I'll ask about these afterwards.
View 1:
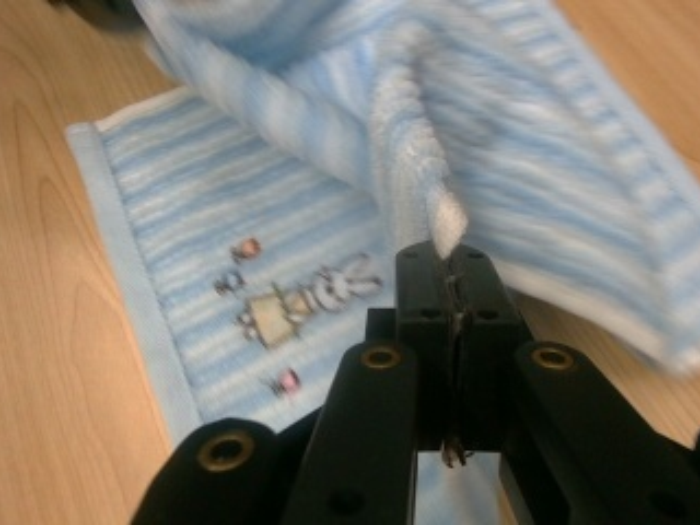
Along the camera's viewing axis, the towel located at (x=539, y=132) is 0.22 meters out.
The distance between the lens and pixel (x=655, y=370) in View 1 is 0.19 meters.
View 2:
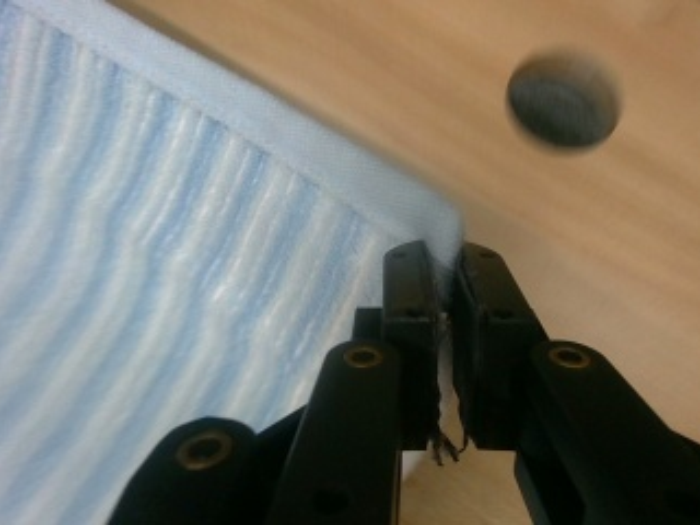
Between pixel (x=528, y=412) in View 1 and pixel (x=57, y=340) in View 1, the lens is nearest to pixel (x=528, y=412) in View 1.
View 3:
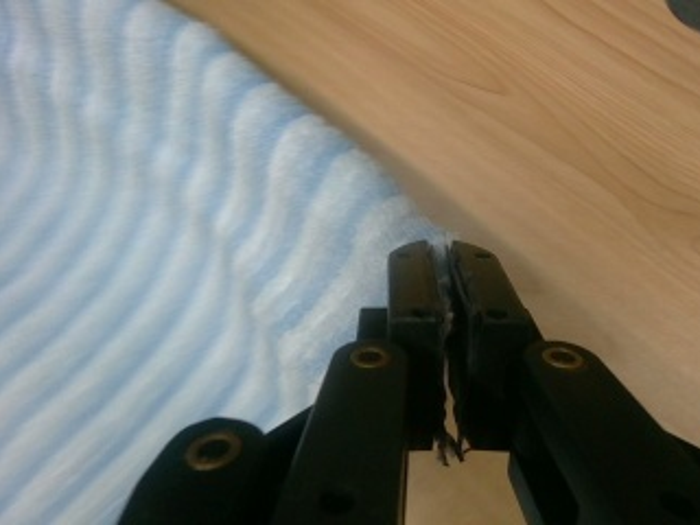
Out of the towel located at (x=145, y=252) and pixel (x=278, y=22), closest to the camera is the towel located at (x=145, y=252).
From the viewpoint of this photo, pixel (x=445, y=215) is 0.20 meters away.
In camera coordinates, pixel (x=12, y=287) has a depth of 0.22 meters.
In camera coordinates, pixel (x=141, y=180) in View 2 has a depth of 0.19 meters.
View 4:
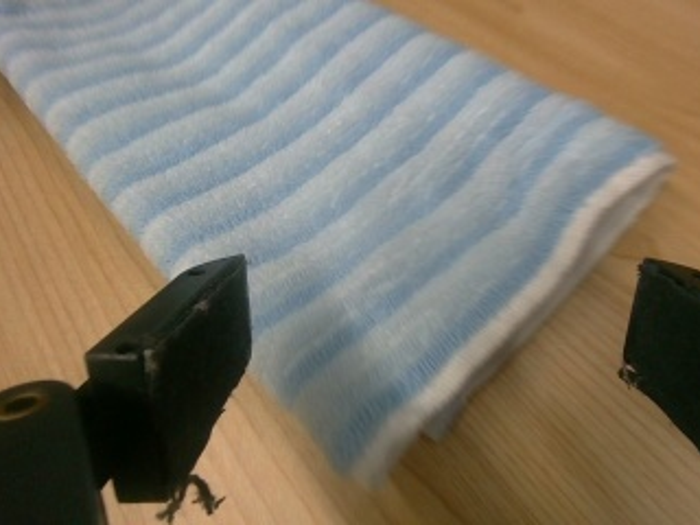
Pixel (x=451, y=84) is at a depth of 0.18 meters.
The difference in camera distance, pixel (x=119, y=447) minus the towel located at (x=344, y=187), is -0.10 meters.
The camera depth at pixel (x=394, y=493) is 0.13 meters.
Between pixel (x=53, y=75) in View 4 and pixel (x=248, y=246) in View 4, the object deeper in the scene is pixel (x=53, y=75) in View 4.
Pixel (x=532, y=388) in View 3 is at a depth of 0.07 meters.
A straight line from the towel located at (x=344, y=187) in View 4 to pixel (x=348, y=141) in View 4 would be 0.02 meters long.
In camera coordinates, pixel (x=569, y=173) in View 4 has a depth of 0.14 meters.
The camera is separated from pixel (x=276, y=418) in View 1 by 0.19 meters.
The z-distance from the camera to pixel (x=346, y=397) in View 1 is 0.06 meters.
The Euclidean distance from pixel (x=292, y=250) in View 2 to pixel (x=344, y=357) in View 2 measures 0.10 meters.
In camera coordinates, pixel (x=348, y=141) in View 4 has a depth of 0.18 meters.
